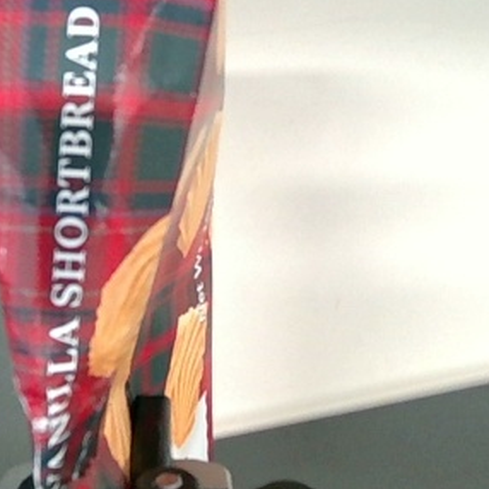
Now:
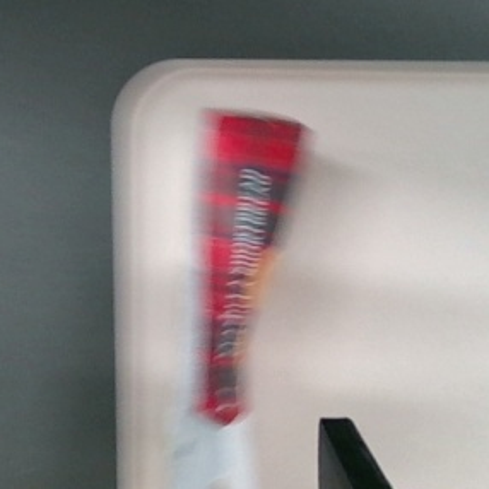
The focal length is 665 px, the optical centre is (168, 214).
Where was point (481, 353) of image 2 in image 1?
[449, 198]
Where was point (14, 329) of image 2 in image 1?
hidden
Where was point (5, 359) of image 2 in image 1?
hidden
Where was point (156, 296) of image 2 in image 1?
hidden
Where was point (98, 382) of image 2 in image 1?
hidden
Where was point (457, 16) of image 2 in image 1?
out of view
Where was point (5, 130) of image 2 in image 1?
out of view
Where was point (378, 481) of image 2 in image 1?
on the gripper
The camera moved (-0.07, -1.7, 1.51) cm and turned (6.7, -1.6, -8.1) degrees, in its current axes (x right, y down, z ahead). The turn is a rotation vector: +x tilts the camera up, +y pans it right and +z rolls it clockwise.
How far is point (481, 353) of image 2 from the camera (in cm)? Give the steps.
Match in image 1: (449, 198)
Lens distortion: small
Corrected for the turn = (449, 198) rotated by (-6.7, 1.6, 8.1) degrees = (467, 318)
Parallax in y = 318 - 353 = -35 px
Pixels from centre = 318 - 214 = 104 px
Depth = (focal length · move down - pixels from centre · move ahead) / parallax = (665 · (-1.7) - 104 · 1.51) / (-35) = (-1130.5 - 157.04) / (-35) = -1287.54 / (-35) = 36.8 cm
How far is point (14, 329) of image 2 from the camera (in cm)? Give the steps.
Match in image 1: hidden, so can't triangulate
Depth ≈ 34.3 cm
